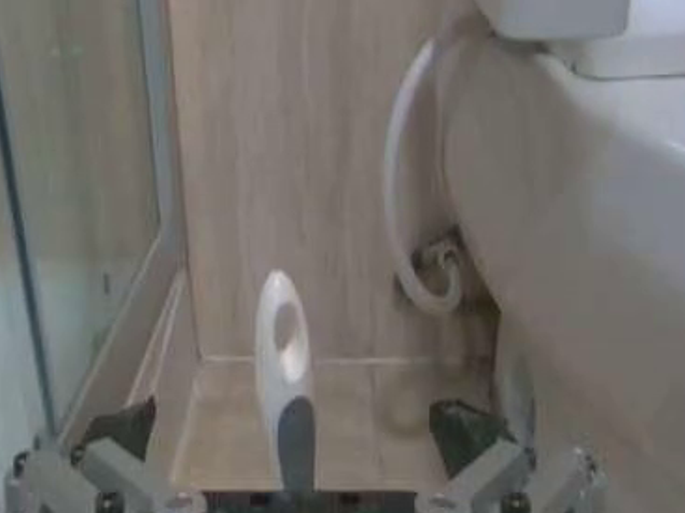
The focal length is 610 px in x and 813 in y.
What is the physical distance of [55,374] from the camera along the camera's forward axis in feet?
1.696

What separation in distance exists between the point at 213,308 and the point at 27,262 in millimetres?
324

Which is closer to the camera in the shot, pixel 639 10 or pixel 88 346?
pixel 639 10

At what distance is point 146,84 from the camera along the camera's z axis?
73.4 centimetres

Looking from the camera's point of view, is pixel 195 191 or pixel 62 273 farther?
pixel 195 191

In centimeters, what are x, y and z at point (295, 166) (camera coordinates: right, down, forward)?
(-6.5, -8.8, 78.2)

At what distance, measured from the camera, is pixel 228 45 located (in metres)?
0.729

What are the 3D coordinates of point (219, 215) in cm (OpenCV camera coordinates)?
(-16.5, -4.1, 77.4)

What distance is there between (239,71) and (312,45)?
0.305ft

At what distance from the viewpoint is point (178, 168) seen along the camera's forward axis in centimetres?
76.2

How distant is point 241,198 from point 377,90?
202 millimetres

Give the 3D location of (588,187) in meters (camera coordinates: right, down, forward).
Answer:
(0.145, -0.032, 0.383)

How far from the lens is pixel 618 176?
359 millimetres

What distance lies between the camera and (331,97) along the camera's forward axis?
2.516ft

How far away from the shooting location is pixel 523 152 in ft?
1.516

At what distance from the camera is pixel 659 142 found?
0.333 meters

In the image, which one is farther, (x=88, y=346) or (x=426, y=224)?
(x=426, y=224)

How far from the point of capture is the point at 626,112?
0.361 m

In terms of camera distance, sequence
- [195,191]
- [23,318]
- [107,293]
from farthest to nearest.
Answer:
[195,191] → [107,293] → [23,318]

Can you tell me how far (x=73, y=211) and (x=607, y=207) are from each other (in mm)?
492

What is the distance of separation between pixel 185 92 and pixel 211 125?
1.83 inches

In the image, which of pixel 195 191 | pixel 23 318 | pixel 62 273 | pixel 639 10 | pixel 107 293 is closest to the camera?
pixel 639 10

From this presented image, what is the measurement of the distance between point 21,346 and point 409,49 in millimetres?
511
